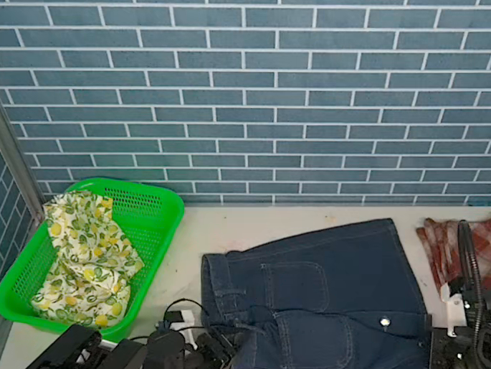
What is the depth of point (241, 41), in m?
0.966
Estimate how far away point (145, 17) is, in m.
0.932
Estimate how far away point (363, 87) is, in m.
1.046
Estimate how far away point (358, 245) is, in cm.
116.7
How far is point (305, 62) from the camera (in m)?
0.999
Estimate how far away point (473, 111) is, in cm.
108.3
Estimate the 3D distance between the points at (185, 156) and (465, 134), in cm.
61.0
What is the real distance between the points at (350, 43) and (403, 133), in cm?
24.9
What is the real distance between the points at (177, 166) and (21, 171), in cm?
34.3
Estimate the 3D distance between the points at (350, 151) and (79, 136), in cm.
58.3
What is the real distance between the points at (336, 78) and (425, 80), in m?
0.173
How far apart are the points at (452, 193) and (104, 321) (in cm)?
84.4
